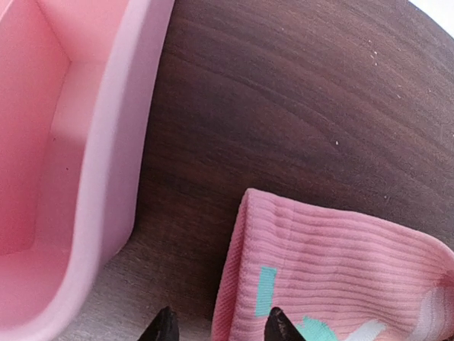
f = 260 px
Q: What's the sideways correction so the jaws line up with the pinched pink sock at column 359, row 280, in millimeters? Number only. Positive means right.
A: 71
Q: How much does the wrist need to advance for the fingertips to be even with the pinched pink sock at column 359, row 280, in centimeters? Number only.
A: 1.9
